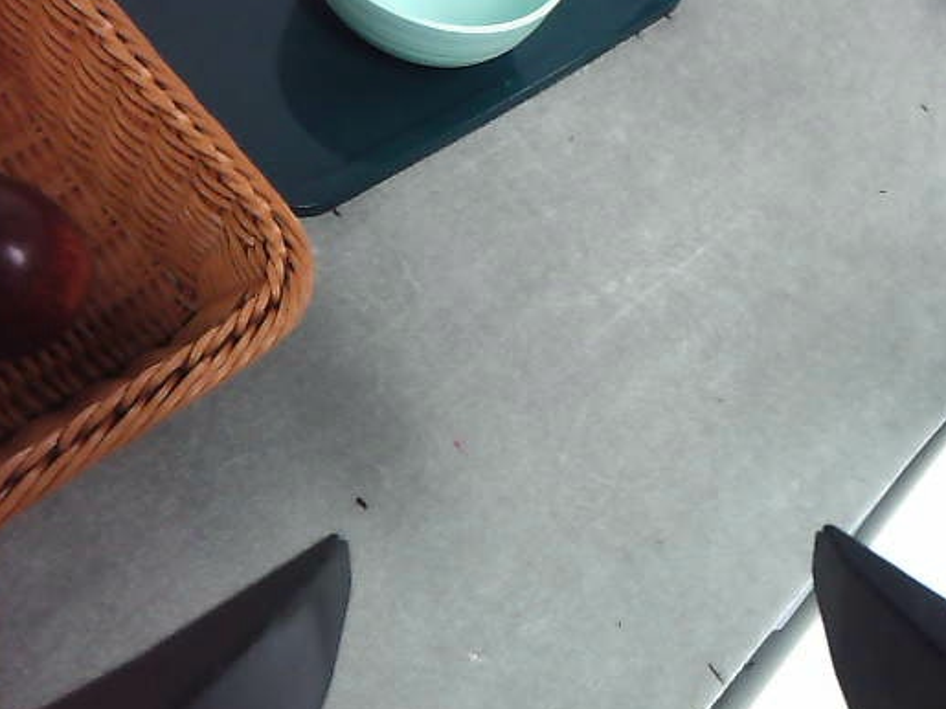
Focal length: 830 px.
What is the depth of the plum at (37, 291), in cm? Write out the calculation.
Physical size ≈ 4.9 cm
Endpoints: (37, 190), (37, 348)
Apparent size = 348 − 190 = 158 px
Distance = focal length × physical size ÷ apparent size = 830 × 4.9 ÷ 158 = 25.7 cm
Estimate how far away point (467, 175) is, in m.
0.377
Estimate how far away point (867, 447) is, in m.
0.403
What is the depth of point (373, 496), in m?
0.320
